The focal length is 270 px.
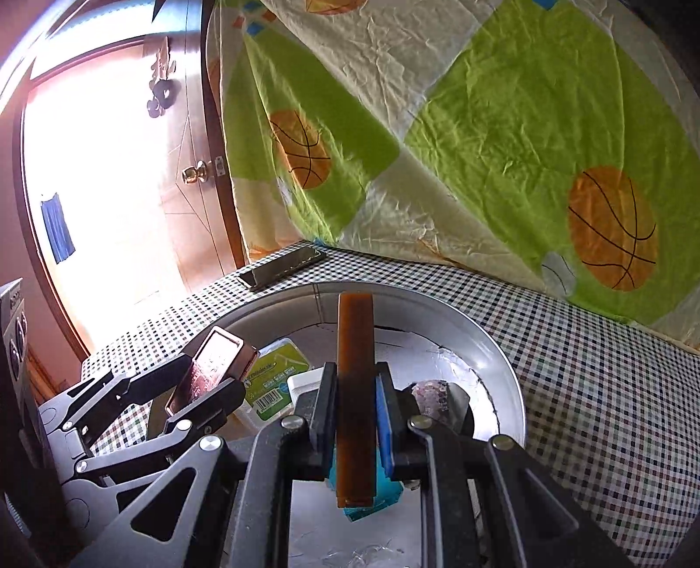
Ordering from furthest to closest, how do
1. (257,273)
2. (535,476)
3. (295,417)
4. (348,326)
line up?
(257,273) → (348,326) → (295,417) → (535,476)

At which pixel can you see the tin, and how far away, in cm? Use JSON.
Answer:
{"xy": [210, 372], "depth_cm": 14.5}

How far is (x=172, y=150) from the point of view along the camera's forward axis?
2.206ft

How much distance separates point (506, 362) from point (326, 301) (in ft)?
0.627

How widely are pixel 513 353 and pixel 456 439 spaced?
233mm

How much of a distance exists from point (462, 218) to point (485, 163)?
0.094 meters

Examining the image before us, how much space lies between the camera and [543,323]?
282 millimetres

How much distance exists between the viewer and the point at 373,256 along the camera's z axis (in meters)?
0.485

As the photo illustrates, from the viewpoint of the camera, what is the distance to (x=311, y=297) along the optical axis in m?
0.286

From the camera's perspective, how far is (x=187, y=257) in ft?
3.262

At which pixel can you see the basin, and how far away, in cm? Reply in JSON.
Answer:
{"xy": [495, 352], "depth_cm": 17.4}

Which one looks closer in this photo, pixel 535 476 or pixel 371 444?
pixel 535 476

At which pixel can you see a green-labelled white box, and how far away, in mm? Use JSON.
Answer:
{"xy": [271, 375], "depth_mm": 193}

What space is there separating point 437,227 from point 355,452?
366 millimetres

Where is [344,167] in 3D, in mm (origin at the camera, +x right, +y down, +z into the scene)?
(-14, -226, 413)

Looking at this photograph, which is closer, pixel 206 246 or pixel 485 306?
pixel 485 306

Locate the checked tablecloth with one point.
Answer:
(590, 372)

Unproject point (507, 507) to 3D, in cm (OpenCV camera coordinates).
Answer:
(3.7, 5.0, 4.2)

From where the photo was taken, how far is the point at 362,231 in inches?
18.08

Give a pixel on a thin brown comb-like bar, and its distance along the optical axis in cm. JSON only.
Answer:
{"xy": [355, 385], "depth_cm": 10.6}

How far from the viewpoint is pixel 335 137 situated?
15.27 inches

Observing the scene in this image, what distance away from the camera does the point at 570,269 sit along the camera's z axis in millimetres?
280
